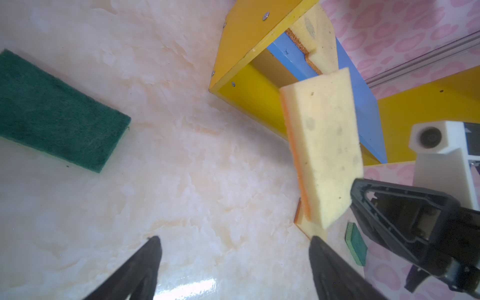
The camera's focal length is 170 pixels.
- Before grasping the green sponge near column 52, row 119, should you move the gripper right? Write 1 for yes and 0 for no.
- 0
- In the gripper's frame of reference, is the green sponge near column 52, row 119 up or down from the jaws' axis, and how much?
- Shift 3.9 cm up.
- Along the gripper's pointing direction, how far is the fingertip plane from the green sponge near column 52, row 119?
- About 10.2 cm along the axis.
